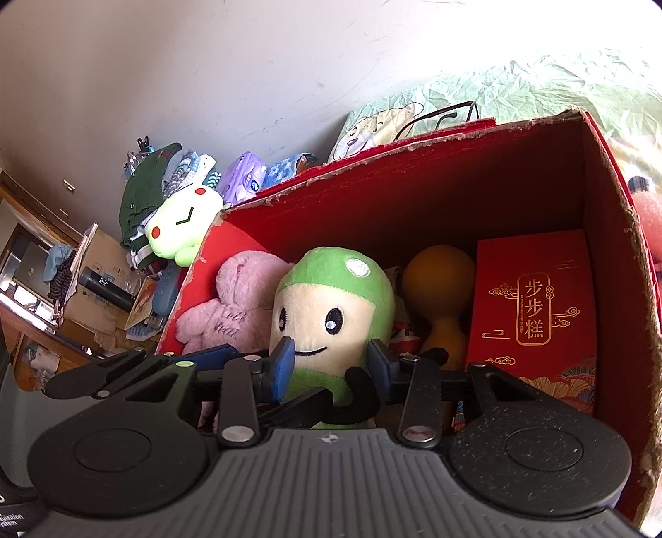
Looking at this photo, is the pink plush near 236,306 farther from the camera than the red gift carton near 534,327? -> yes
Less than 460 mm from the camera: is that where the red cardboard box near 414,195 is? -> yes
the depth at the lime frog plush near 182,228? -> 432 mm
